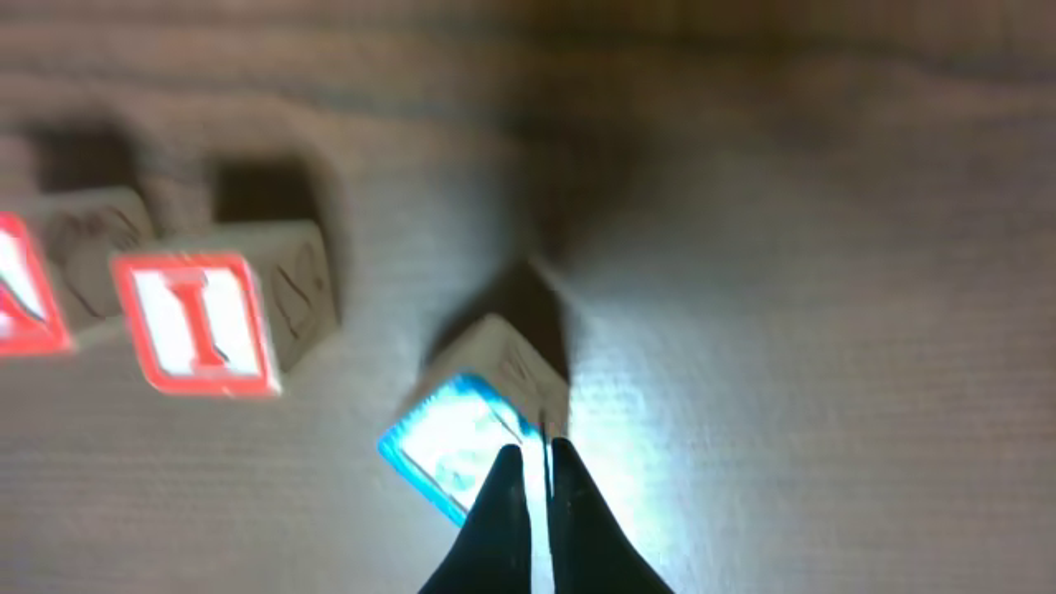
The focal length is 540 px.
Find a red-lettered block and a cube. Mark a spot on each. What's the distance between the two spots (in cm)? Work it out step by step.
Red-lettered block: at (35, 335), depth ≈ 11.2 cm
Cube: at (68, 230), depth ≈ 11.2 cm
Difference across the image ≈ 2.3 cm
Depth difference = 11.2 − 11.2 = 0.0 cm
Distance = √(difference across the image² + depth difference²) = √(2.3² + 0.0²) = 2.3 cm
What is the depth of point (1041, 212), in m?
0.109
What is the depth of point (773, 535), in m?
0.140
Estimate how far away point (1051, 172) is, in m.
0.106
